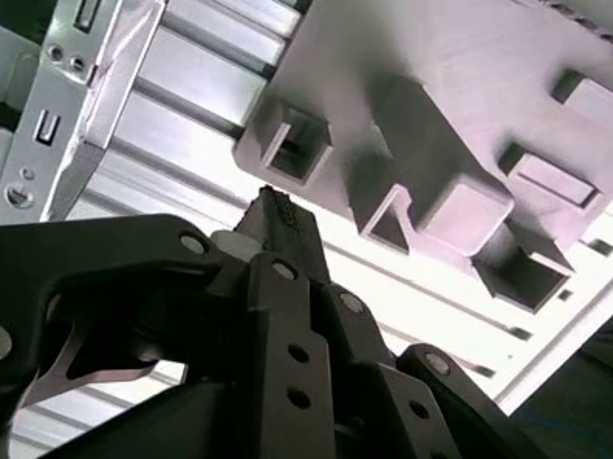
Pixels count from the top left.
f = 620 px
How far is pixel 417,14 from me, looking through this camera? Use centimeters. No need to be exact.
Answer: roughly 33 cm
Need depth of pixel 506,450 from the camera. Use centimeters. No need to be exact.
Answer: roughly 11 cm
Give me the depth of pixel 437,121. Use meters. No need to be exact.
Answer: roughly 0.29 m
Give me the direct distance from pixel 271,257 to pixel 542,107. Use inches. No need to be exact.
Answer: roughly 11 in
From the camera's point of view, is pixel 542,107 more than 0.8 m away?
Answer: no
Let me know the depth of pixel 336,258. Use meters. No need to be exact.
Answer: roughly 0.41 m
